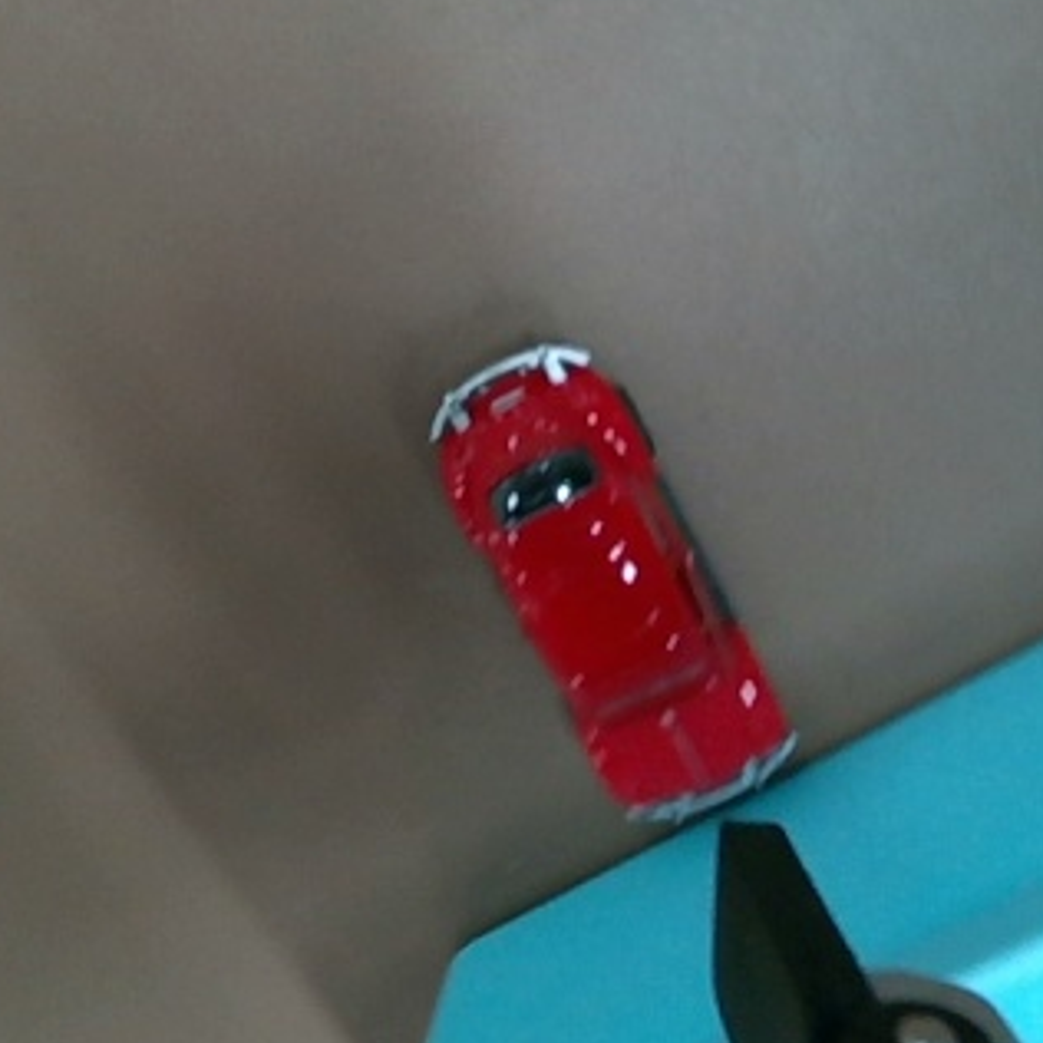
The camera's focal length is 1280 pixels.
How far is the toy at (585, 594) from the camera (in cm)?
28.6
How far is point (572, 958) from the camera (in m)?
0.29
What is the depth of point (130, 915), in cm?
32.9
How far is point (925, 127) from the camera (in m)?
0.28
